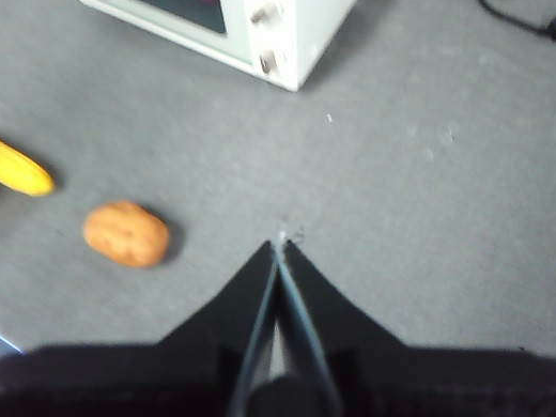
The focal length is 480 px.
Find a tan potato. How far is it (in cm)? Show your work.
Pixel: (120, 230)
Endpoints: (90, 213), (164, 254)
Apparent size = sqrt((164 - 90)^2 + (254 - 213)^2) = 85 px
Physical size ≈ 9.1 cm
Depth = focal length * physical size / apparent size = 480 * 9.1 / 85 = 51.4 cm
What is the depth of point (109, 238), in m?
0.50
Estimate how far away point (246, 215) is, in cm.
56.1
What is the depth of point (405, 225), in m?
0.55
